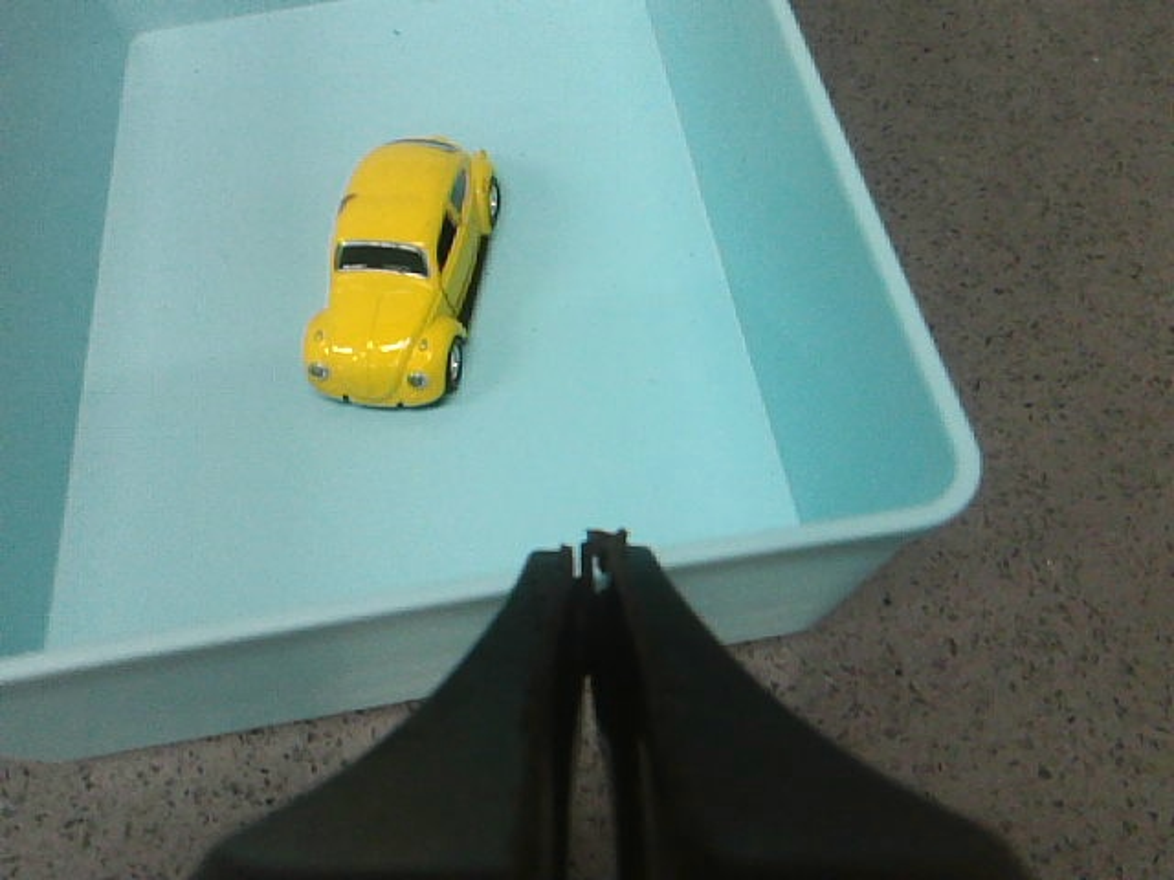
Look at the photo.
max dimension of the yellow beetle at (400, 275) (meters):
0.091
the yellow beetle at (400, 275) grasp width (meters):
0.046
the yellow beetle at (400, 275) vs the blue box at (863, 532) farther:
yellow beetle
